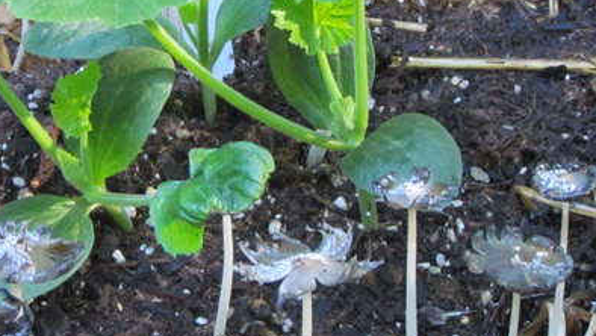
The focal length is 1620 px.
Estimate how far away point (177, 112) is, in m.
0.678
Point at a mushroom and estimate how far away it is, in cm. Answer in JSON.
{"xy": [410, 200], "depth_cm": 51.0}
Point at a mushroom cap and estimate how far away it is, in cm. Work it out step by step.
Position in the image: (518, 261)
Opposite edges: (468, 252), (571, 271)
Span in the image = sqrt((571 - 468)**2 + (271 - 252)**2) = 105 px
Actual span ~ 3.2 cm
Depth = focal length * actual span / span in the image = 1620 * 3.2 / 105 = 49.4 cm
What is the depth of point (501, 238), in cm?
51.3
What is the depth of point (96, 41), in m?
0.629
